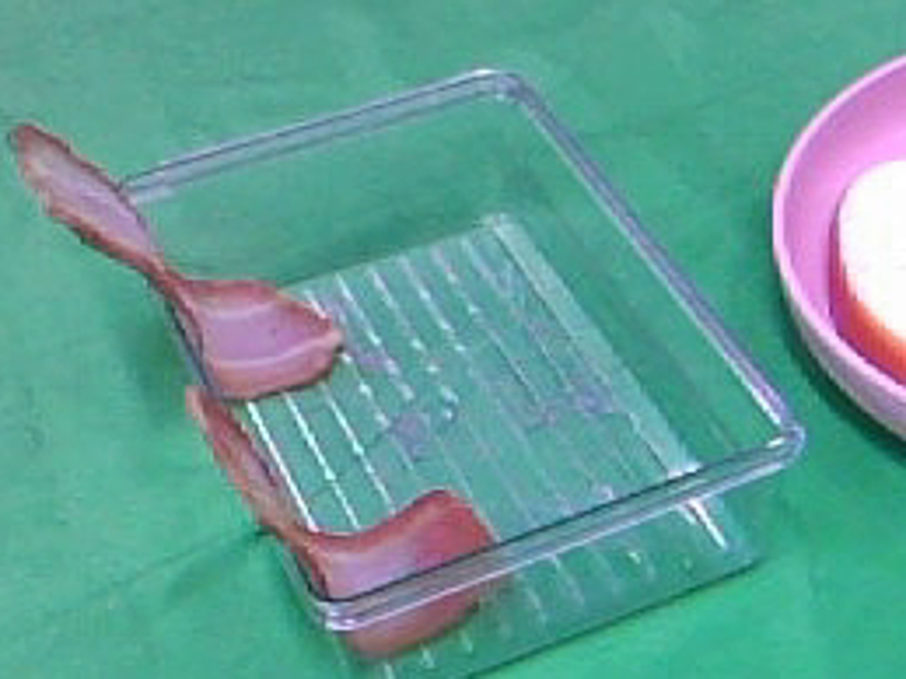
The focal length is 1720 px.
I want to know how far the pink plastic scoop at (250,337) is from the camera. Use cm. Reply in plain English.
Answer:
The distance between the lens and the pink plastic scoop at (250,337) is 53 cm.
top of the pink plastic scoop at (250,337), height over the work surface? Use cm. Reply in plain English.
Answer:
The top of the pink plastic scoop at (250,337) is 9 cm above the work surface.
